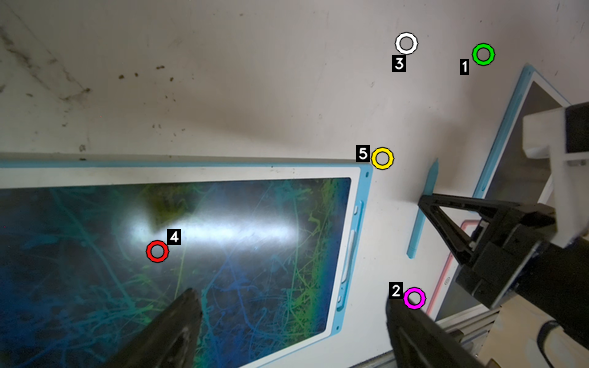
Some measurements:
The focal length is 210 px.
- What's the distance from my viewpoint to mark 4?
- 130 millimetres
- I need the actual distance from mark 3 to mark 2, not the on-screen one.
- 313 millimetres
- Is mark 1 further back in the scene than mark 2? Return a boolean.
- false
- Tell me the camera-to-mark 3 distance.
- 171 millimetres
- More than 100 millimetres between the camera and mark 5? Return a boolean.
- true
